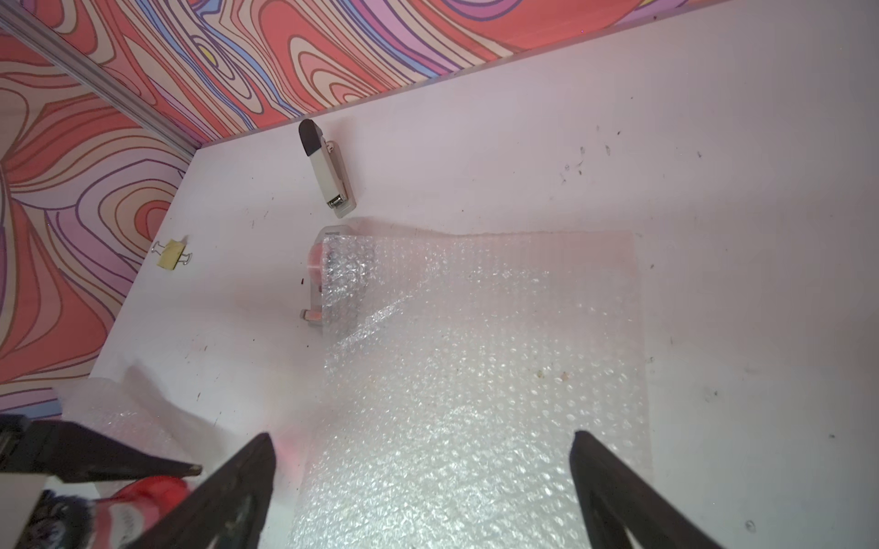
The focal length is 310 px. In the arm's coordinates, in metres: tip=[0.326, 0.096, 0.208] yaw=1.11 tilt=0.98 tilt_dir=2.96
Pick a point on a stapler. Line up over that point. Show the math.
Stapler: at (325, 171)
Where the gripper would land: (515, 444)
Gap right in the image ≈ -0.216 m
Gap up in the image ≈ 0.312 m
Image right, in the arm's axes = (cos(yaw), sin(yaw)) = (cos(1.11), sin(1.11)) = (0.445, 0.896)
Image up, in the arm's axes = (-sin(yaw), cos(yaw)) = (-0.896, 0.445)
Move = gap right × image right + gap up × image up = -0.216 × (0.445, 0.896) + 0.312 × (-0.896, 0.445) = (-0.376, -0.055) m
New position = tip + move = (0.326, 0.096) + (-0.376, -0.055) = (-0.050, 0.041) m
Distance to move = √((-0.376)² + (-0.055)²) = 0.380 m
Lined up to begin with (within 0.02 m)? 0.380 ≥ 0.02, so no
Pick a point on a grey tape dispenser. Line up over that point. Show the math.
Grey tape dispenser: at (316, 280)
Where the gripper would land: (515, 444)
Gap right in the image ≈ -0.198 m
Gap up in the image ≈ 0.152 m
Image right, in the arm's axes = (cos(yaw), sin(yaw)) = (cos(1.11), sin(1.11)) = (0.445, 0.896)
Image up, in the arm's axes = (-sin(yaw), cos(yaw)) = (-0.896, 0.445)
Move = gap right × image right + gap up × image up = -0.198 × (0.445, 0.896) + 0.152 × (-0.896, 0.445) = (-0.224, -0.110) m
New position = tip + move = (0.326, 0.096) + (-0.224, -0.110) = (0.102, -0.014) m
Distance to move = √((-0.224)² + (-0.110)²) = 0.250 m
Lined up to begin with (within 0.02 m)? 0.250 ≥ 0.02, so no
